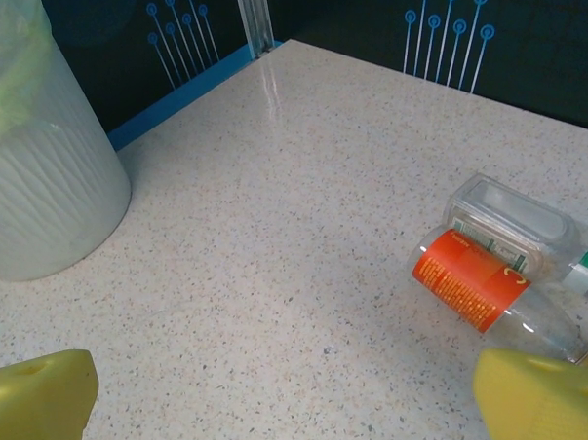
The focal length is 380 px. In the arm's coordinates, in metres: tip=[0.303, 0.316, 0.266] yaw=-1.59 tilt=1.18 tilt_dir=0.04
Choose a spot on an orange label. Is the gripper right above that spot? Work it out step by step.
Orange label: at (469, 282)
Going straight down, the gripper lands: below the picture
Gap right in the picture ≈ 0.125 m
Gap up in the picture ≈ 0.132 m
Picture right, in the arm's axes = (cos(yaw), sin(yaw)) = (cos(-1.59), sin(-1.59)) = (-0.019, -1.000)
Picture up, in the arm's axes = (-sin(yaw), cos(yaw)) = (1.000, -0.019)
Move = gap right * picture right + gap up * picture up = 0.125 * (-0.019, -1.000) + 0.132 * (1.000, -0.019) = (0.130, -0.128) m
Goal = tip + move = (0.303, 0.316) + (0.130, -0.128) = (0.433, 0.188) m
Length of the move = sqrt(0.130^2 + (-0.128)^2) = 0.182 m
Lined up (within 0.02 m)? 0.182 >= 0.02, so no
